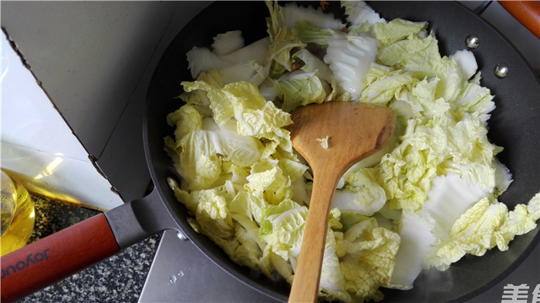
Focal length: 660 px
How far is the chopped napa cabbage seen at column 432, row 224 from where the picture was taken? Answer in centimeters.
49.7 centimeters
